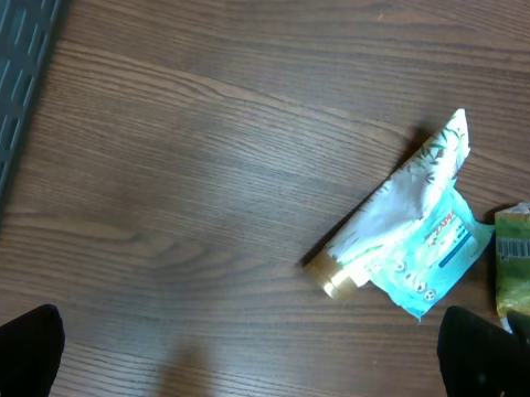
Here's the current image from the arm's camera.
how far from the barcode near (512,247) are the gripper tips right now That's about 14.8 inches.
